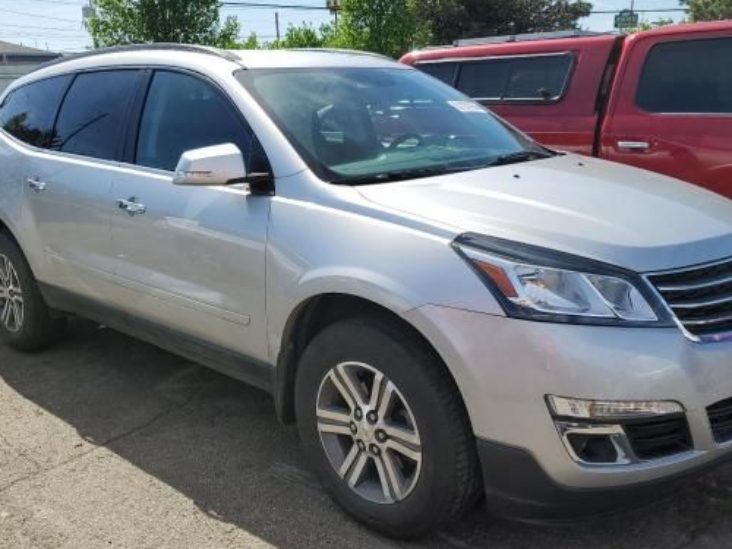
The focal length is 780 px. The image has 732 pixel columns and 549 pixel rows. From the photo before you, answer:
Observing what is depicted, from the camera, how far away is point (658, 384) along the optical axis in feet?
7.58

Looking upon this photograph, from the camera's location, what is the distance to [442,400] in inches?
98.7

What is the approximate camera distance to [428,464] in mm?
2582

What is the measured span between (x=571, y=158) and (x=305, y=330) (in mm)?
1594

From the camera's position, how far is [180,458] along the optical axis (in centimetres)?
355

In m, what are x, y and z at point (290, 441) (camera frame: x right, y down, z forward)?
(-0.36, 0.80, 3.69)

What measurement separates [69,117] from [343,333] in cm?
248

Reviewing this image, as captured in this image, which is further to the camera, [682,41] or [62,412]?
[682,41]

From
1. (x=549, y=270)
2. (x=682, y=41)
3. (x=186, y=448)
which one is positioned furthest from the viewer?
(x=682, y=41)

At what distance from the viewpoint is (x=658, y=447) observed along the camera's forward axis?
2413 mm

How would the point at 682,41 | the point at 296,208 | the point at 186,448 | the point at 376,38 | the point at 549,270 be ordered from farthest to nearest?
the point at 376,38 → the point at 682,41 → the point at 186,448 → the point at 296,208 → the point at 549,270

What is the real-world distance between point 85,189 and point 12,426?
1.28m

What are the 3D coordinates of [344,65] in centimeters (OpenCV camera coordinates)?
(-11, -104, 385)

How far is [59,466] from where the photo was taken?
3.49 m

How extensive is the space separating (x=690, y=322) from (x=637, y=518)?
36.1 inches

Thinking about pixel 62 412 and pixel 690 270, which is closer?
pixel 690 270

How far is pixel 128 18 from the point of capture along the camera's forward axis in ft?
80.6

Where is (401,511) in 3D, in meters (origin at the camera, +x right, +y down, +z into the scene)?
(0.13, 0.83, 2.73)

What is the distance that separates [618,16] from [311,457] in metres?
41.4

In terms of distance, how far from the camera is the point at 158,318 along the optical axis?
3701mm

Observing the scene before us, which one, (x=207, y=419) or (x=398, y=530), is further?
(x=207, y=419)

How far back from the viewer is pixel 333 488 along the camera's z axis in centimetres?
299

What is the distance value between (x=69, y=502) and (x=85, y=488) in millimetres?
122
